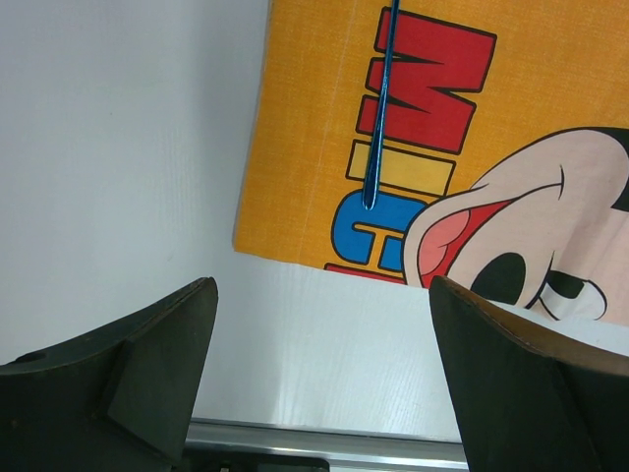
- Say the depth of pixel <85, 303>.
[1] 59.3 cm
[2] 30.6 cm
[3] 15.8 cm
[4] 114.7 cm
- 2
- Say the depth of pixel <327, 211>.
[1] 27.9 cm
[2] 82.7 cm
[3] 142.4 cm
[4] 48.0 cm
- 1
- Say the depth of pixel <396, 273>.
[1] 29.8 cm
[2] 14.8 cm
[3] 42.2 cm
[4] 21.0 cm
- 1
